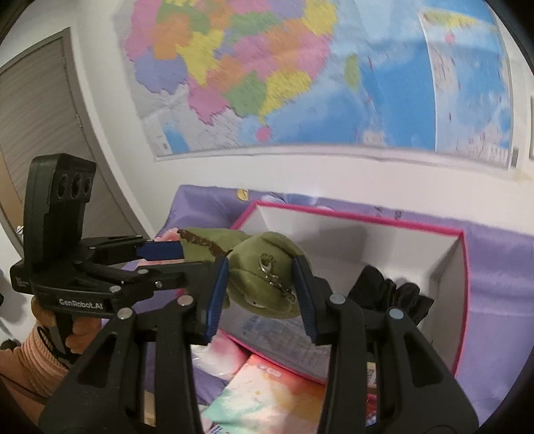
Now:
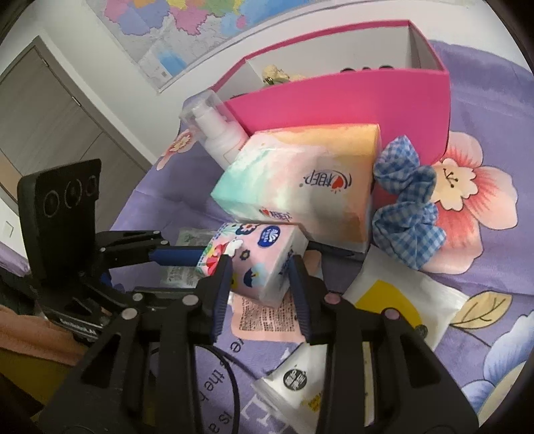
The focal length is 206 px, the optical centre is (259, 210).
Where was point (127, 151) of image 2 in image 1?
[114, 194]
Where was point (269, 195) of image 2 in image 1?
out of view
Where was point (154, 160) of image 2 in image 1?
[138, 212]
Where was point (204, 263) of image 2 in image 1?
out of view
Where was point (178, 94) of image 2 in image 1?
[175, 174]
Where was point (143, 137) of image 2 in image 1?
[133, 187]
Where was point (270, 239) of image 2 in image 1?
out of view
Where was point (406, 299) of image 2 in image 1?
out of view
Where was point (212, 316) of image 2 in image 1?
on the gripper
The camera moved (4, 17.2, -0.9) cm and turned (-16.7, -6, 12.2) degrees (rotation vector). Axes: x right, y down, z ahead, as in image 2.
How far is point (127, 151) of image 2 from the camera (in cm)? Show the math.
Same point in image 1: (114, 194)
Lens distortion: too large to triangulate
Depth by eye ≈ 121.0 cm
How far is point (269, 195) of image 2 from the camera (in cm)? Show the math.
Same point in image 1: out of view, so can't triangulate
Depth by eye ≈ 13.7 cm
